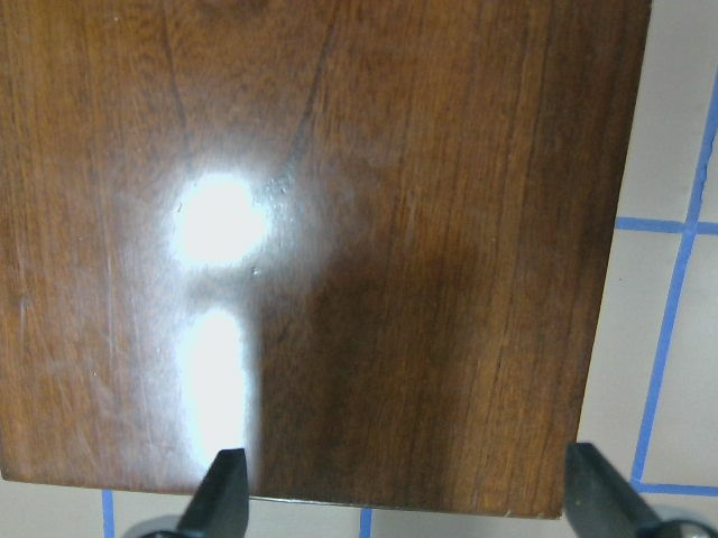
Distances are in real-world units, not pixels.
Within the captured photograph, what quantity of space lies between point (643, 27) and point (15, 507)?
61.4 centimetres

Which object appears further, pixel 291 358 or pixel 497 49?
pixel 291 358

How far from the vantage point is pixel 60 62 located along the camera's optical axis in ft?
0.640

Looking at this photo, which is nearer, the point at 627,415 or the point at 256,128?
the point at 256,128

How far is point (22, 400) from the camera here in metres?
0.230

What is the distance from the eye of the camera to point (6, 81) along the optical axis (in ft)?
0.646

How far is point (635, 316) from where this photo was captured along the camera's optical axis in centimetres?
45.2

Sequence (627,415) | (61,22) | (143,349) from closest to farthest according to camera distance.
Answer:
1. (61,22)
2. (143,349)
3. (627,415)

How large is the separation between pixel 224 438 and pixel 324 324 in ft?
0.232

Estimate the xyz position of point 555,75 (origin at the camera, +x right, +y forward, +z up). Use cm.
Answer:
(7.1, 19.9, 7.3)

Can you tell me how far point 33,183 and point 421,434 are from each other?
0.627 ft

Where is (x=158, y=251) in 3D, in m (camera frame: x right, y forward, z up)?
(-0.085, 0.213, 0.007)

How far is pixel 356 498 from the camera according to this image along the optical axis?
0.241 metres

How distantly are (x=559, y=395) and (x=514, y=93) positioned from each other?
0.421 feet

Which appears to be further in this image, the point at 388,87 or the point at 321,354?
the point at 321,354

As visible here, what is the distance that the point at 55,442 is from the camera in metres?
0.234

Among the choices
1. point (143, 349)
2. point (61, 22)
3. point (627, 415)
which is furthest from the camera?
point (627, 415)

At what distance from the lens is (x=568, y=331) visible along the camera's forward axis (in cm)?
22.1

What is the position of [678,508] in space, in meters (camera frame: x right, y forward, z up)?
(0.298, 0.502, -0.232)

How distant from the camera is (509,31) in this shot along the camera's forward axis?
0.195m

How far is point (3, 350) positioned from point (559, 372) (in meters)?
0.238

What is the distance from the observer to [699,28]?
0.381m

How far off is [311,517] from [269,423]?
1.015 ft
